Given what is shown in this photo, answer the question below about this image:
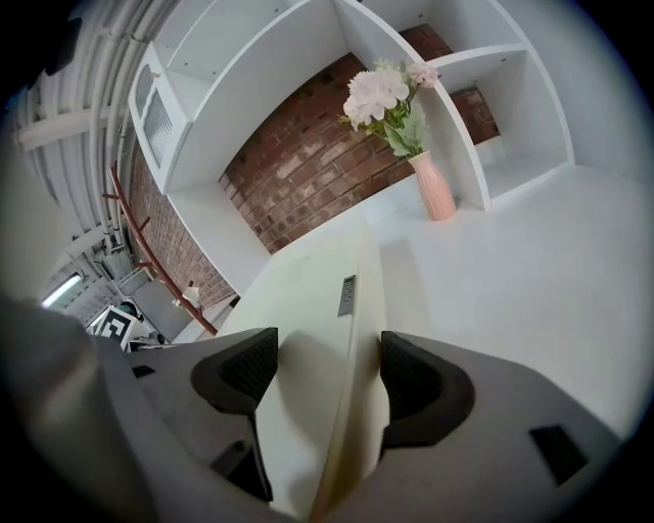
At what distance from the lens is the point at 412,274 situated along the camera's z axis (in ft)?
0.672

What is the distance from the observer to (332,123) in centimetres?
42.2

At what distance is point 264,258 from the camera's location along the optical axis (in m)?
0.657

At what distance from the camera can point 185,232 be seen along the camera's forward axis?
3.029ft

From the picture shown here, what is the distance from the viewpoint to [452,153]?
209 millimetres

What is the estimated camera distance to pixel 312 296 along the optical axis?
0.369ft

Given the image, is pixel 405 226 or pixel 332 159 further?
pixel 332 159

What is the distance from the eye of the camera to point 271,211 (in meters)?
0.658

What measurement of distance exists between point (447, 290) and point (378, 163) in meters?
0.468

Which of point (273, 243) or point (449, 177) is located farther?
point (273, 243)

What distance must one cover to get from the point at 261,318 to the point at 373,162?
1.777 ft

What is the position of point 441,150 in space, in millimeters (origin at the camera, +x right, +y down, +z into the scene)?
(239, -223, 241)

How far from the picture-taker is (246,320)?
13.5 centimetres

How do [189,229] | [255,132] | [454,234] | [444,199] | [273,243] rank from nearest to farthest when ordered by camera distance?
[454,234] < [444,199] < [189,229] < [255,132] < [273,243]

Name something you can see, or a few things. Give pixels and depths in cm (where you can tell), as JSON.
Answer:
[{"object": "table", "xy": [510, 276]}, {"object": "board", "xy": [307, 297], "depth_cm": 11.5}, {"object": "pink vase", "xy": [434, 186], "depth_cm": 23.4}]

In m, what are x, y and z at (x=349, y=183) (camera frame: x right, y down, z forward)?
(0.079, -0.263, 0.516)

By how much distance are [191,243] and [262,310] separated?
1303 mm

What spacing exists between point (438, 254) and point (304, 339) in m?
0.217
